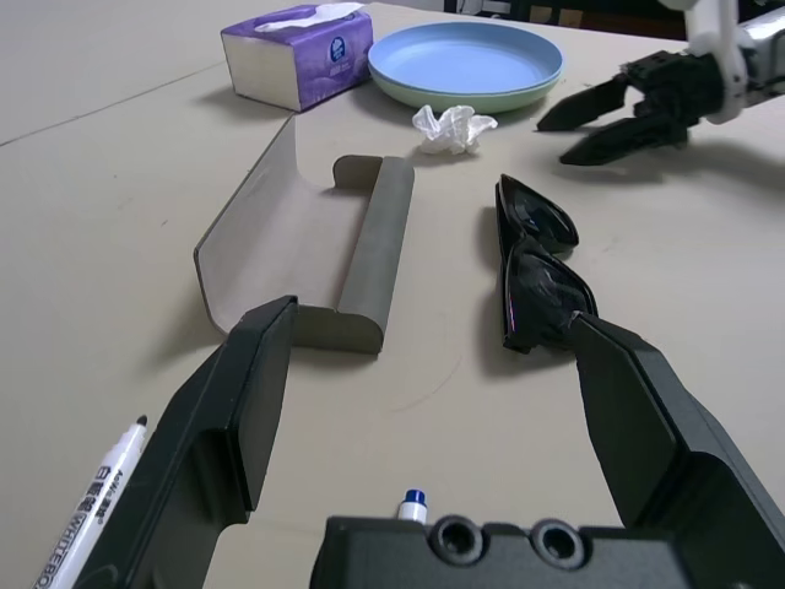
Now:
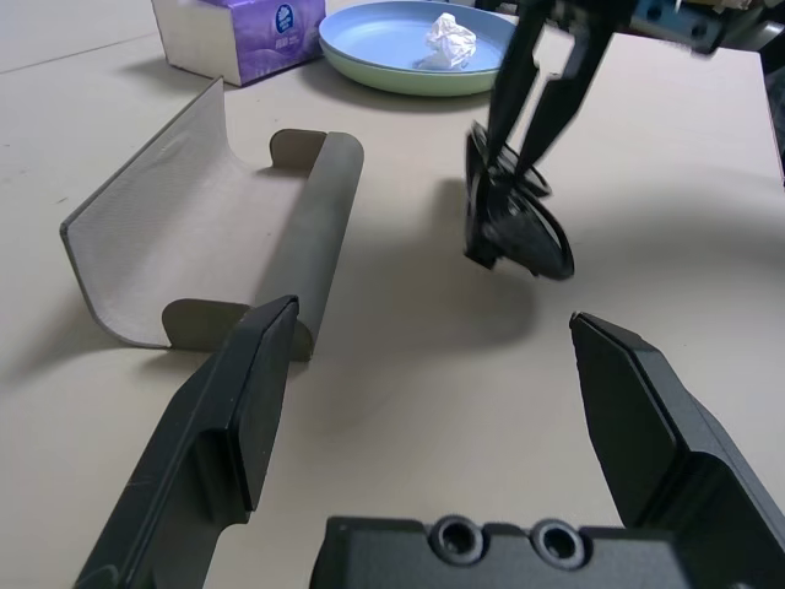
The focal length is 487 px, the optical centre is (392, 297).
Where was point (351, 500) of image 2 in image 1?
[418, 460]
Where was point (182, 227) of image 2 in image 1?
[266, 243]
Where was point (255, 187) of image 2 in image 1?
[322, 206]
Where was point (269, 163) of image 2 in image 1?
[332, 184]
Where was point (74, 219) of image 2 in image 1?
[202, 244]
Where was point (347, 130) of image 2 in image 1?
[399, 153]
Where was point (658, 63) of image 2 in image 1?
hidden
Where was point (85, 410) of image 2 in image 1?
hidden
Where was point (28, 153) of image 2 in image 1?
[133, 182]
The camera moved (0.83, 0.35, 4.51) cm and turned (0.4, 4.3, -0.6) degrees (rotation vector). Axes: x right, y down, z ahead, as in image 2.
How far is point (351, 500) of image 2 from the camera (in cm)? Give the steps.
Match in image 1: (418, 460)
Lens distortion: small
With the camera's turn undone = (418, 460) rotated by (-0.4, -4.3, 0.6) degrees = (380, 464)
Parallax in y = 464 - 500 = -36 px
Pixels from centre = 464 - 297 = 167 px
Depth = (focal length * move down - pixels from centre * move ahead) / parallax = (487 * 0.35 - 167 * 4.51) / (-36) = (170.45 - 753.17) / (-36) = -582.72 / (-36) = 16.2 cm
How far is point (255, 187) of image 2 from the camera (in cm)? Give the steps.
Match in image 1: (322, 206)
Lens distortion: small
With the camera's turn undone = (322, 206) rotated by (-0.4, -4.3, 0.6) degrees = (285, 207)
Parallax in x = 285 - 255 = 30 px
Pixels from centre = 285 - 392 = -107 px
Depth = (focal length * move right - pixels from centre * move ahead) / parallax = (487 * 0.83 - (-107) * 4.51) / 30 = (404.21 - (-482.57)) / 30 = 886.78 / 30 = 29.6 cm
